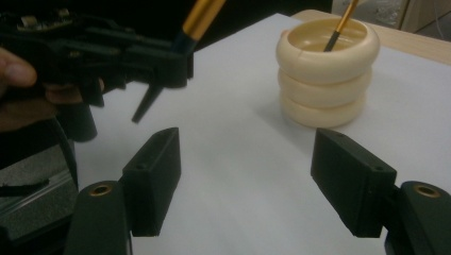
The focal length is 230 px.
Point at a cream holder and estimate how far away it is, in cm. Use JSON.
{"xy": [324, 78], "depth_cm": 22.3}
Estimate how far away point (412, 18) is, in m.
1.377
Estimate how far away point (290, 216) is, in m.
0.215
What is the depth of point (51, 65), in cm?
14.5
